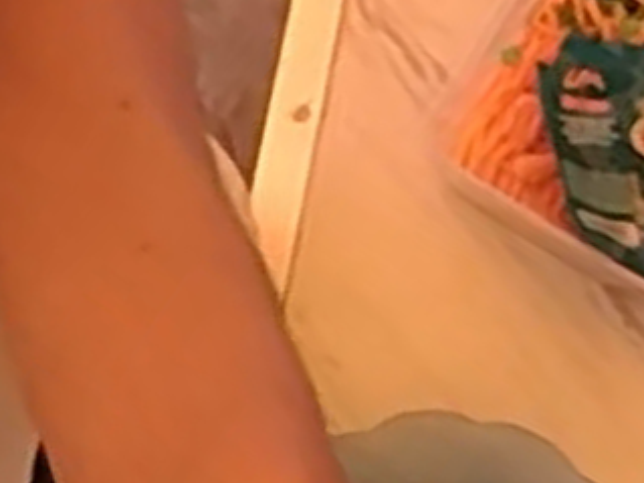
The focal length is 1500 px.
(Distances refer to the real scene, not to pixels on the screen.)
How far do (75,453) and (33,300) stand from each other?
36 millimetres

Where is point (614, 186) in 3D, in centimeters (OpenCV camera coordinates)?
(12.8, -2.4, 65.2)

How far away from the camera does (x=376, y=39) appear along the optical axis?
0.725m

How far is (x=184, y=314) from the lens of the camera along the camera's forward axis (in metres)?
0.291

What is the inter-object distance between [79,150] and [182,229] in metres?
0.035

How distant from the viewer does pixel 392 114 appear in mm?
710

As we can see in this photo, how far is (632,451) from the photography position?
0.691m

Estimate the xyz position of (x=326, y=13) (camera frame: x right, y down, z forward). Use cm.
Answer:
(0.2, -11.3, 73.5)

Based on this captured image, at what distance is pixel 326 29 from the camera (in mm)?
734

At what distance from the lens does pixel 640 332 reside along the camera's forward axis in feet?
2.279

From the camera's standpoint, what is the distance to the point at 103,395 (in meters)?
0.292

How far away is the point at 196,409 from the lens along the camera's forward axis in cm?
27.8

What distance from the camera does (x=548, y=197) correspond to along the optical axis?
66.5 cm

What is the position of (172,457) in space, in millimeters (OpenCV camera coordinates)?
(-27, 39, 276)
